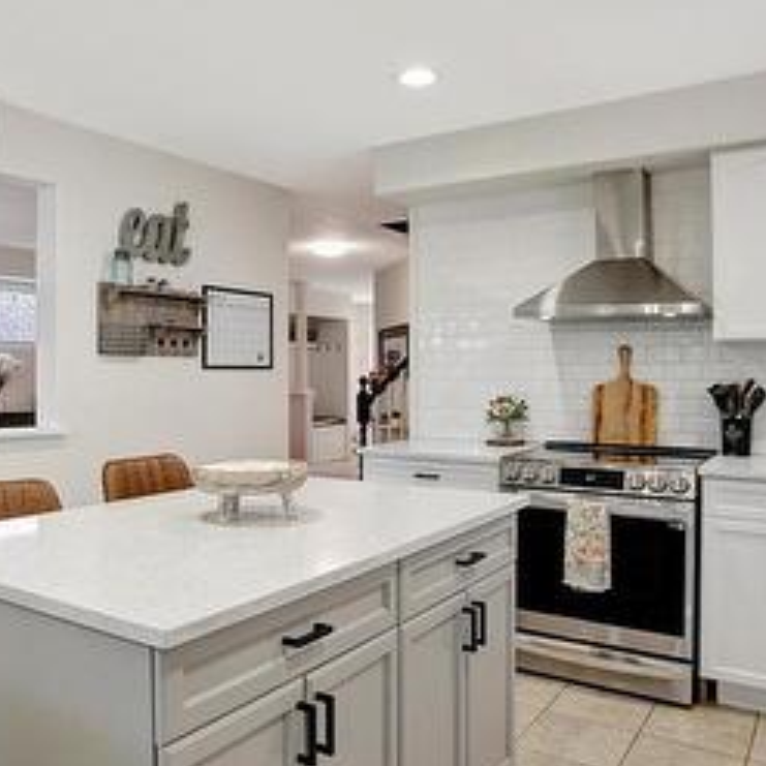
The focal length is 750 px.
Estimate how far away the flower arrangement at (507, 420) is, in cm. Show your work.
Opposite edges: (506, 394), (506, 446)
Real size ≈ 27.1 cm
Apparent size = 446 − 394 = 52 px
Depth = focal length × real size / apparent size = 750 × 27.1 / 52 = 390.9 cm
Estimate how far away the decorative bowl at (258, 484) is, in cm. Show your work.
Opposite edges: (195, 485), (309, 473)
Real size ≈ 28.7 cm
Apparent size = √((309 − 195)² + (485 − 473)²) = 115 px
Depth = focal length × real size / apparent size = 750 × 28.7 / 115 = 187.2 cm
